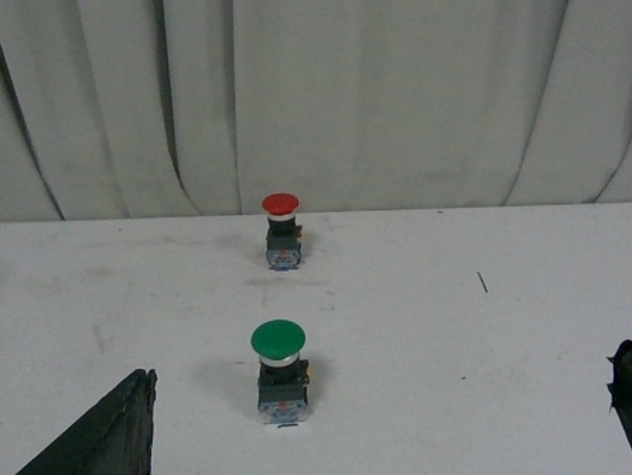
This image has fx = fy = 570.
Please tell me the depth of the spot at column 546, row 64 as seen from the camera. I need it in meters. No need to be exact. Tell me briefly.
The depth is 0.60 m.
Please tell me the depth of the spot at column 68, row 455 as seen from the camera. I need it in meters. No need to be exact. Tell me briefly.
The depth is 0.08 m.
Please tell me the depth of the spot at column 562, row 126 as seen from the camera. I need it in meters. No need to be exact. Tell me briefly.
The depth is 0.63 m.
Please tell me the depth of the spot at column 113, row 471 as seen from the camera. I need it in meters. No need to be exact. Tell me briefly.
The depth is 0.08 m.
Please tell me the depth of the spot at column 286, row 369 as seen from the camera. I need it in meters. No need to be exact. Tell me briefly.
The depth is 0.39 m.
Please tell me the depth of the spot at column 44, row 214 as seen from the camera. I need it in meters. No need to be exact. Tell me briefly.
The depth is 0.71 m.
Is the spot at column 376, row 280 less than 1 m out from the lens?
Yes
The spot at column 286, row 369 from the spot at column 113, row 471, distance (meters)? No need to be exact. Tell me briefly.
Just about 0.32 m.
